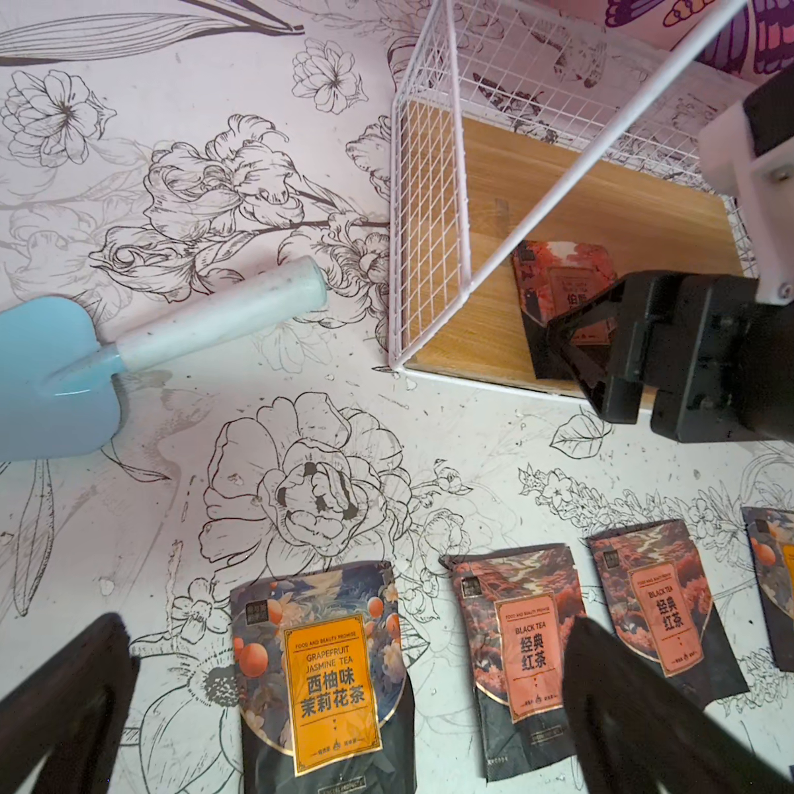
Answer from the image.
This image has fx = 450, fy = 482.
In the left-right direction, how far is the pale blue plastic scoop seen at (6, 392) from the fingers?
(A) right by 0.15 meters
(B) left by 0.15 meters
(B)
The pale blue plastic scoop seen at (6, 392): how far in front of the fingers, along the direction the hand points?
(A) 0.22 meters
(B) 0.11 meters
(C) 0.05 meters
(D) 0.44 meters
(B)
